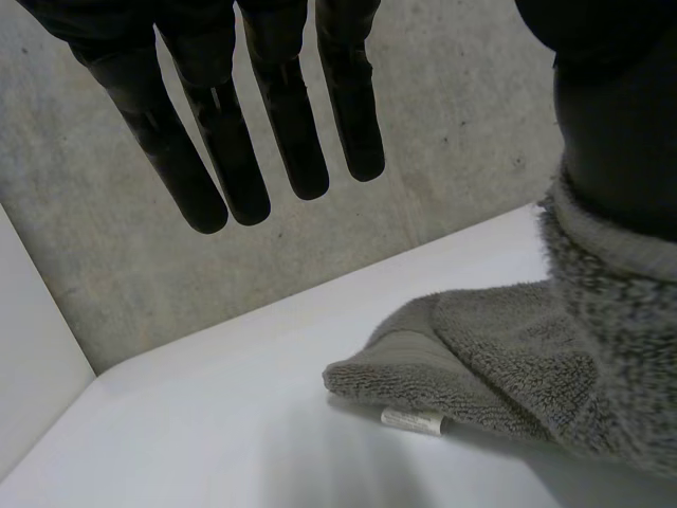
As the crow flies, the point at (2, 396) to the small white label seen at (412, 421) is 0.48m.
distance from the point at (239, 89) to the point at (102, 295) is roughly 0.39m
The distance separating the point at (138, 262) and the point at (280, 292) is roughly 0.23m.
